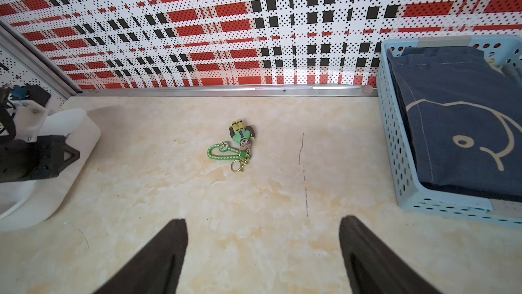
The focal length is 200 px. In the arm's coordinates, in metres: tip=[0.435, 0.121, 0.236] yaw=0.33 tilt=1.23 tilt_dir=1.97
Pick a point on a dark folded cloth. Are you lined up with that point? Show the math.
Dark folded cloth: at (463, 118)
Going straight down, the gripper lands at: (290, 289)
Offset right in the image ≈ 0.245 m
Offset up in the image ≈ 0.153 m
Image right, in the arm's axes = (cos(yaw), sin(yaw)) = (cos(0.33), sin(0.33)) = (0.946, 0.324)
Image up, in the arm's axes = (-sin(yaw), cos(yaw)) = (-0.324, 0.946)
Move = offset right · image right + offset up · image up = 0.245 · (0.946, 0.324) + 0.153 · (-0.324, 0.946) = (0.182, 0.224) m
Target = tip + move = (0.435, 0.121) + (0.182, 0.224) = (0.617, 0.345) m
Distance to move = √(0.182² + 0.224²) = 0.289 m
Lined up (within 0.02 m)? 0.289 ≥ 0.02, so no
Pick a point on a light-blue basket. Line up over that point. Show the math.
Light-blue basket: at (394, 146)
Going straight down, the gripper lands at: (290, 289)
Offset right in the image ≈ 0.181 m
Offset up in the image ≈ 0.161 m
Image right, in the arm's axes = (cos(yaw), sin(yaw)) = (cos(0.33), sin(0.33)) = (0.946, 0.324)
Image up, in the arm's axes = (-sin(yaw), cos(yaw)) = (-0.324, 0.946)
Move = offset right · image right + offset up · image up = 0.181 · (0.946, 0.324) + 0.161 · (-0.324, 0.946) = (0.119, 0.211) m
Target = tip + move = (0.435, 0.121) + (0.119, 0.211) = (0.554, 0.332) m
Distance to move = √(0.119² + 0.211²) = 0.242 m
Already lined up (within 0.02 m)? 0.242 ≥ 0.02, so no
